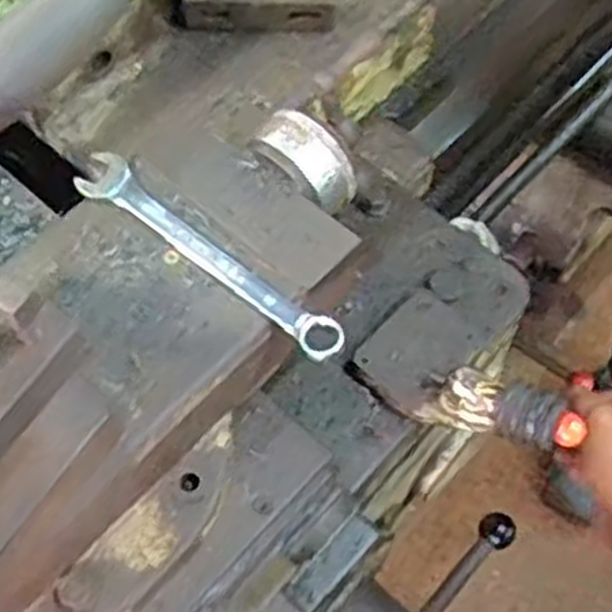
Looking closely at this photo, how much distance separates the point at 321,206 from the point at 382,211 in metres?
0.127

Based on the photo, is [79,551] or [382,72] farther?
[382,72]

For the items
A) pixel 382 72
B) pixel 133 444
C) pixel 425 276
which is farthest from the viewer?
pixel 382 72

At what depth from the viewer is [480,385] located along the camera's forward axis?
565 millimetres

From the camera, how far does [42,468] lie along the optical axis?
1.363ft

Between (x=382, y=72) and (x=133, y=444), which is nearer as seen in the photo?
(x=133, y=444)

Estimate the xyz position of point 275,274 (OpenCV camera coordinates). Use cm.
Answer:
(-1.6, -1.7, 50.4)

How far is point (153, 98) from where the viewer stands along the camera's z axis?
2.178 ft

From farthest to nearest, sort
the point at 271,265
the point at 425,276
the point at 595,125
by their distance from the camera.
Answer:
the point at 595,125
the point at 425,276
the point at 271,265

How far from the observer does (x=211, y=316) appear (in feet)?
1.608

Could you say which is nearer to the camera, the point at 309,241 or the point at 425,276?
the point at 309,241

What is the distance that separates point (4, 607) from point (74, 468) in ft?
0.243

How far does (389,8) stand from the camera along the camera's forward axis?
0.719 metres

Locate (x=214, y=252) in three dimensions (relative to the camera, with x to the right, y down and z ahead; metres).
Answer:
(-0.050, -0.029, 0.510)

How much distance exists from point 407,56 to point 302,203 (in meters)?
0.288

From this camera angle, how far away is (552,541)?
142.2cm

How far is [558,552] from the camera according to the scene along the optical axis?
1421 millimetres

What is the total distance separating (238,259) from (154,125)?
0.194 metres

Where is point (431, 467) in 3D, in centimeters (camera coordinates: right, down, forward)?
(9.7, 12.4, 72.1)

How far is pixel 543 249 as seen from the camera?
1536 mm

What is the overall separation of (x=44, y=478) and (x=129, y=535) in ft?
0.297

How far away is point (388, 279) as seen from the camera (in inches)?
25.13

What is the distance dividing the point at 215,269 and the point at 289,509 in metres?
0.140
